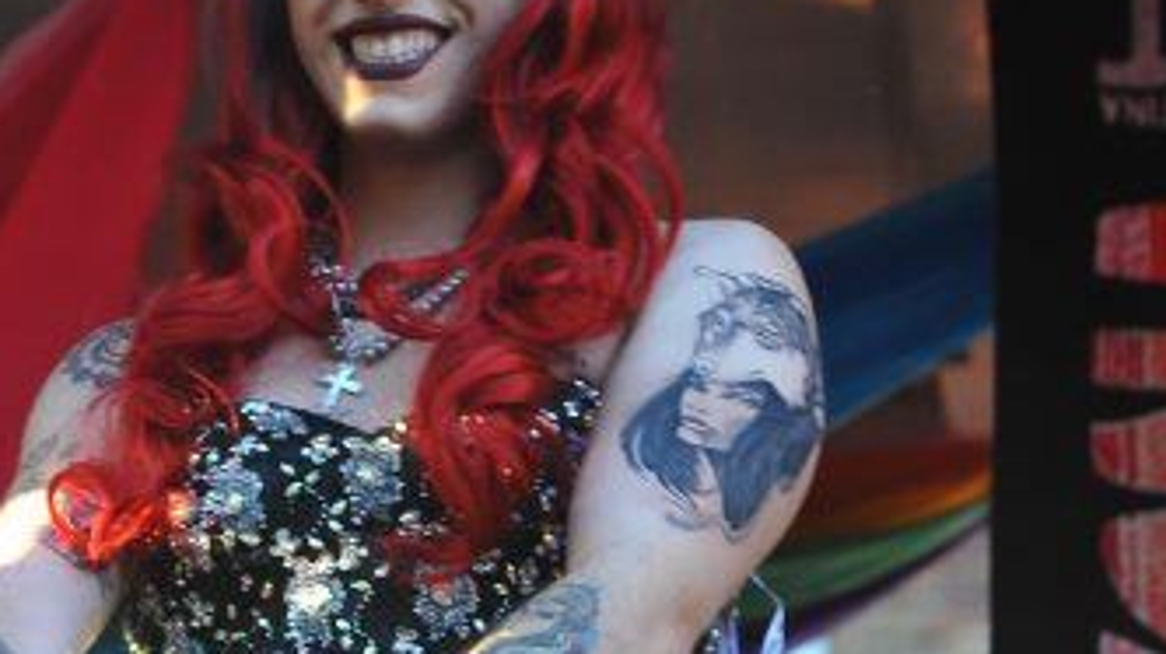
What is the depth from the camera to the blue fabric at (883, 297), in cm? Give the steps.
Edge pixels: (987, 168), (828, 423)
True size across the line of sight ~ 41.1 cm
Apparent size = sqrt((987 - 828)**2 + (423 - 168)**2) = 301 px
Focal length ~ 4300 px
Depth = focal length * true size / apparent size = 4300 * 41.1 / 301 = 587.1 cm
